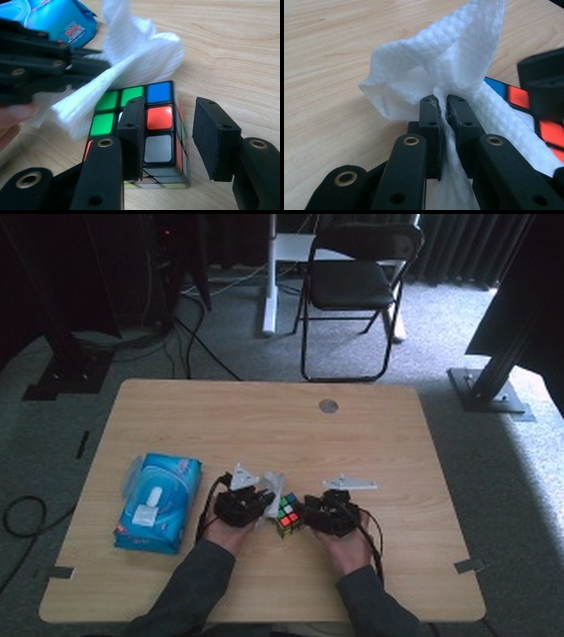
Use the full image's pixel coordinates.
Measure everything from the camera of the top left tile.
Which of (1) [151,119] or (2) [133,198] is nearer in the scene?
(1) [151,119]

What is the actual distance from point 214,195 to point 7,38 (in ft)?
0.566

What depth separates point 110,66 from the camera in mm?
134

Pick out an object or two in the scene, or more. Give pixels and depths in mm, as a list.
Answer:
- tissue (141, 48): 142 mm

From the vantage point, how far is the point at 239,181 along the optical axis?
0.065m

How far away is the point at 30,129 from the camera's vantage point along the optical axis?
230 mm

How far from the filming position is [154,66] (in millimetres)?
153

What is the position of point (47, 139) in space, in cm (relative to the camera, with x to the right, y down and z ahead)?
(-9.9, 3.7, 21.1)

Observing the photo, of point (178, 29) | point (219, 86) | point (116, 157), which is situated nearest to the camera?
point (116, 157)

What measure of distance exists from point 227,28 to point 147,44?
122mm

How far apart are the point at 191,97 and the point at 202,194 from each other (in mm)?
84

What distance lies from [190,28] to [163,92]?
6.39 inches

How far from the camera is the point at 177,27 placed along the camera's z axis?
241mm

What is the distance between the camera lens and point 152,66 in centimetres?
15.2

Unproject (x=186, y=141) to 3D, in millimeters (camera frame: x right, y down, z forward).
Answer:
(34, 27, 140)

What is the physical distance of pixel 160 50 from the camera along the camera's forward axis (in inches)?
5.85

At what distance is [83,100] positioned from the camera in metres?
0.123

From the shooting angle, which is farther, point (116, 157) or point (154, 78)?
point (154, 78)
